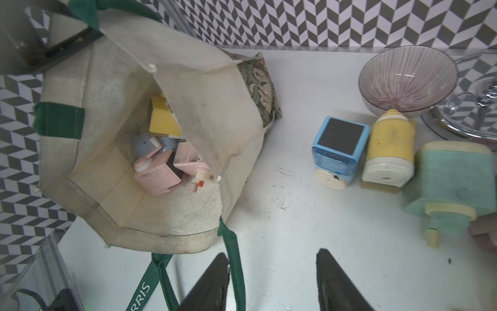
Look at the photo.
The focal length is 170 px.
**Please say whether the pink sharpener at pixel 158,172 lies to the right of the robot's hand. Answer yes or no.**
No.

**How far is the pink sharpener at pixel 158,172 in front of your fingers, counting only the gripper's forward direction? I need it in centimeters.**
23.6 centimeters.

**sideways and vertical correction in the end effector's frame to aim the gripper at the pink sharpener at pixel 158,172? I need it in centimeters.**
Left 19.4 centimeters and down 9.2 centimeters.

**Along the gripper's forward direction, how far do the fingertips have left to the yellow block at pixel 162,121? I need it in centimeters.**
27.0 centimeters.

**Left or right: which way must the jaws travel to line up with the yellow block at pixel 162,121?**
Left.

